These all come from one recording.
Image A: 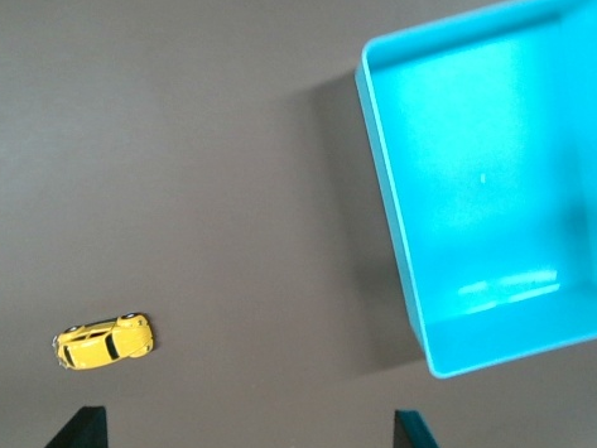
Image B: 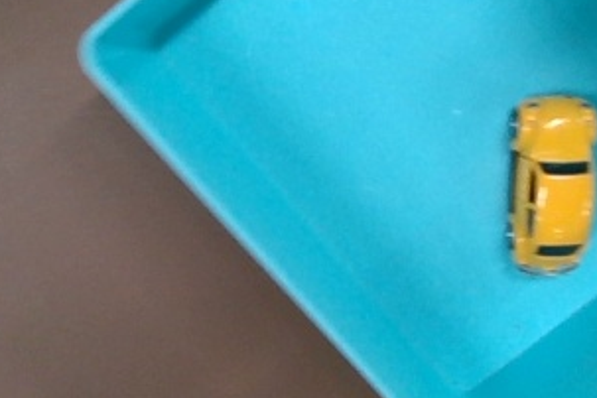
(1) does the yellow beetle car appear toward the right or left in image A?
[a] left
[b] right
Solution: a
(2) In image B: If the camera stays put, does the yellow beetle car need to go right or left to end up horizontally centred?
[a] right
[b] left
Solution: b
